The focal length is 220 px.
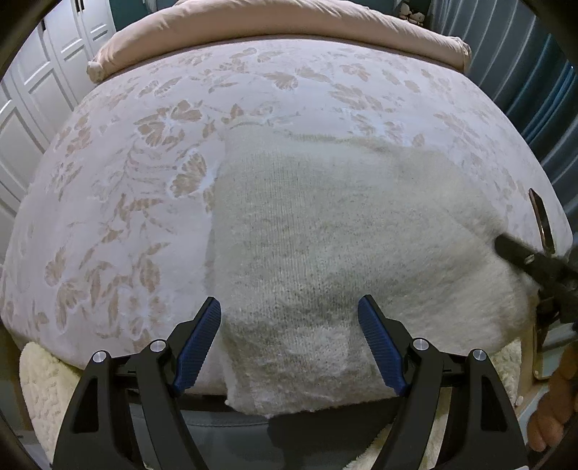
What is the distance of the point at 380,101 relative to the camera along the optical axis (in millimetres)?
345

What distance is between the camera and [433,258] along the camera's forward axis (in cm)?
12.4

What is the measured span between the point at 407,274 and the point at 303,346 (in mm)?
75

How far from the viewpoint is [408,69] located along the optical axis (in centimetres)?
47.3

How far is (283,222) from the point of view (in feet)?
0.438

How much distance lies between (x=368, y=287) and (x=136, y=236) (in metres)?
0.233

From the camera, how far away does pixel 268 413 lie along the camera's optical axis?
0.331ft

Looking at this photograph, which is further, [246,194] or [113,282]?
[113,282]

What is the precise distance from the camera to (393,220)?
138mm

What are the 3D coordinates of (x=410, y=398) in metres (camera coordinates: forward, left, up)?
(0.045, -0.034, -0.044)

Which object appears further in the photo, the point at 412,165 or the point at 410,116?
the point at 410,116

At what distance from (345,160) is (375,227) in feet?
0.218

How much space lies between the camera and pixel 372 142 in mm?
193

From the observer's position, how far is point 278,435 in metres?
0.159

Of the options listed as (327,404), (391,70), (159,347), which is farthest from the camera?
(391,70)

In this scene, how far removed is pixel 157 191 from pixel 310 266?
8.59 inches

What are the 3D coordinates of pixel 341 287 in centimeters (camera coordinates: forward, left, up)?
(11.5, -2.8, -2.3)

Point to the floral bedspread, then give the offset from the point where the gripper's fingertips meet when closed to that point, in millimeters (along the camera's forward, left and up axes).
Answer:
(126,180), offset (109, 223, 121)
